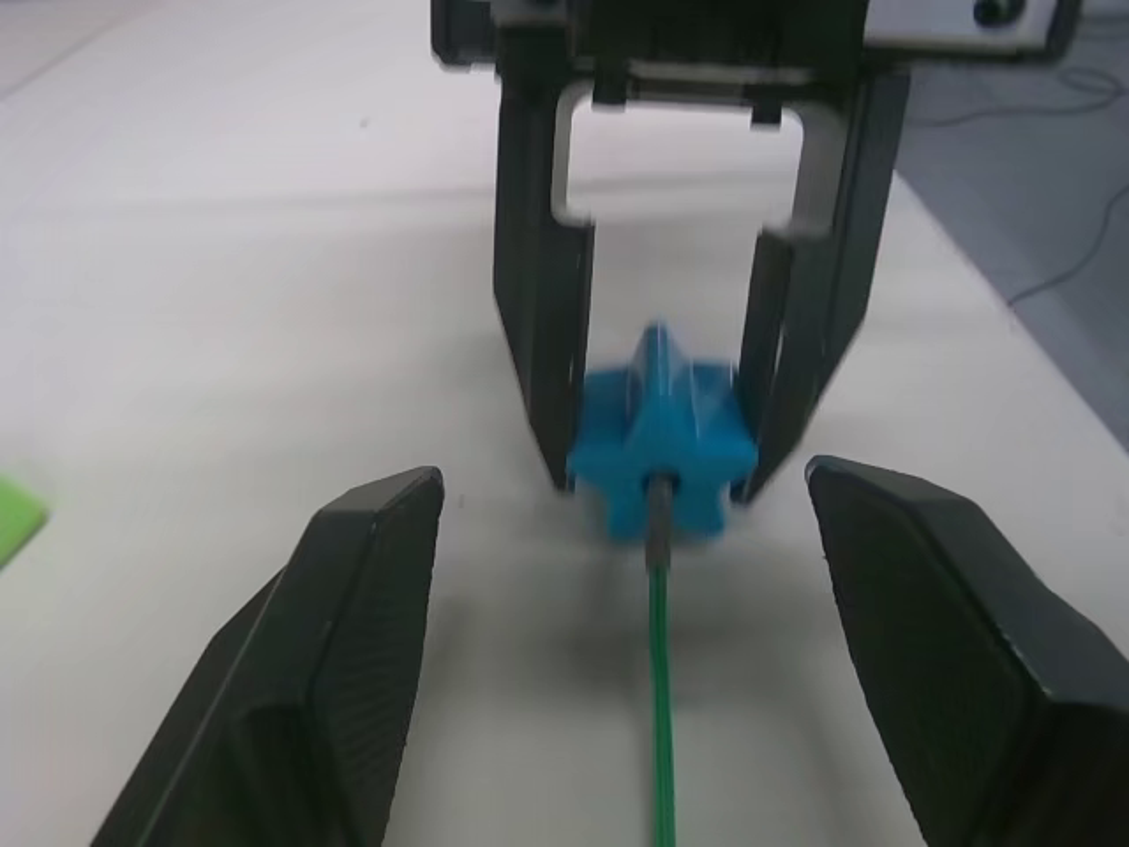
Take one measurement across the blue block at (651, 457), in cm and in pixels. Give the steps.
Physical size ~ 3.7 cm
Endpoints: (611, 534), (701, 364)
Size in the image = sqrt((701 - 611)**2 + (534 - 364)**2) = 192 px
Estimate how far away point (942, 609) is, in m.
0.064
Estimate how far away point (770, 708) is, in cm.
10.8
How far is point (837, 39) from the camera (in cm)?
8.7
